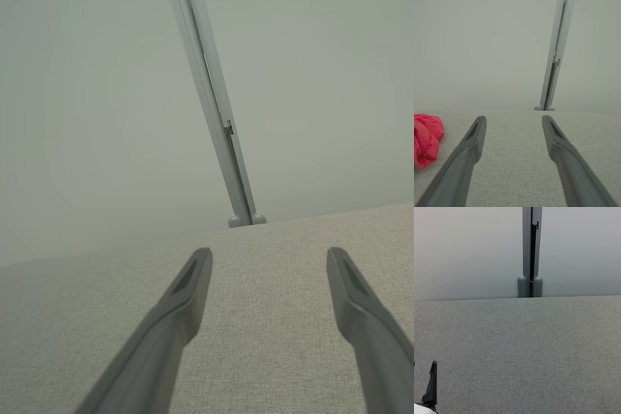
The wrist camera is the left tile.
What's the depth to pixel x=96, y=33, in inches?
The camera is 29.2 inches from pixel x=96, y=33.

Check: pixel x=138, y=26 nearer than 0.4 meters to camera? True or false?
False.

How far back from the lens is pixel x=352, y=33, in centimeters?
57.2 centimeters from the camera.

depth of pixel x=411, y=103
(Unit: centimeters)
Somewhere near 58.5 centimeters.

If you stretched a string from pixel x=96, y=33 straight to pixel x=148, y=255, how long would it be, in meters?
I get 0.563 meters.

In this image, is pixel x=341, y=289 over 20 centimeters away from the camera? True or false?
False.

